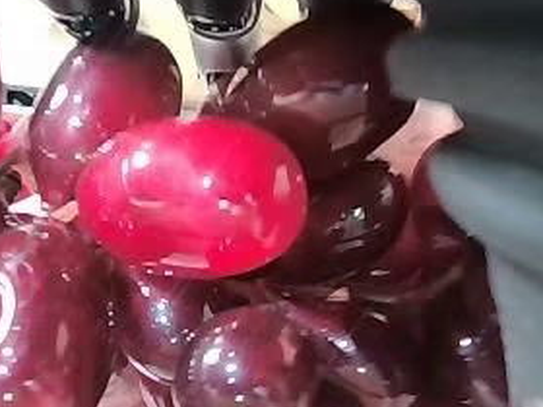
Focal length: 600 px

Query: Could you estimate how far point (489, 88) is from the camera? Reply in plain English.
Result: The distance from the camera to point (489, 88) is 5.6 cm.
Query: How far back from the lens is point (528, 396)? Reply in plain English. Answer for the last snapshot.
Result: Measured from the camera, point (528, 396) is 6.7 cm away.
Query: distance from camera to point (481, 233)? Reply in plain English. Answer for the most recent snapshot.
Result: The camera sees point (481, 233) at a depth of 6.2 cm.
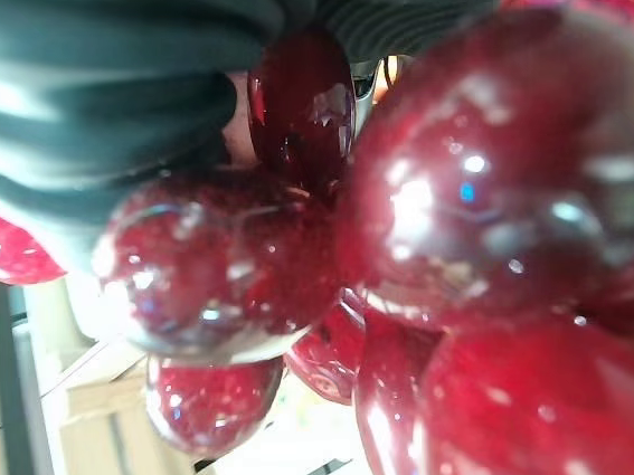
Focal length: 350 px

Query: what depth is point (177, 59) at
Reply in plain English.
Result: The estimated depth of point (177, 59) from the camera is 5.4 cm.
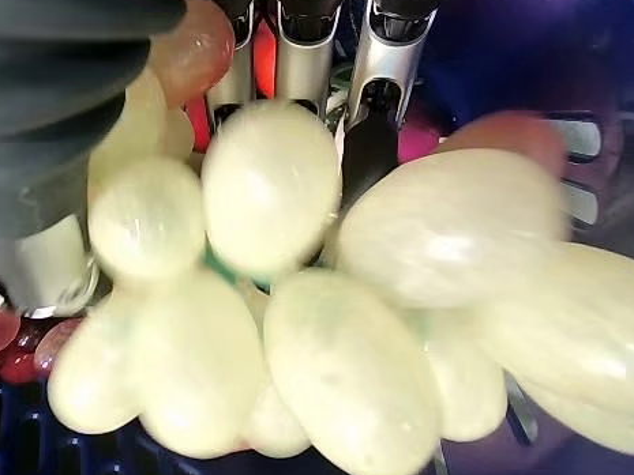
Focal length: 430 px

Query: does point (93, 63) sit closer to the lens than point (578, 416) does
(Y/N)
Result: Y
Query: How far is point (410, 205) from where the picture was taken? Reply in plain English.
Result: The depth at point (410, 205) is 7.2 cm.
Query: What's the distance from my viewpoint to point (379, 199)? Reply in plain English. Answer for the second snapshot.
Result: The distance between the lens and point (379, 199) is 6.4 cm.
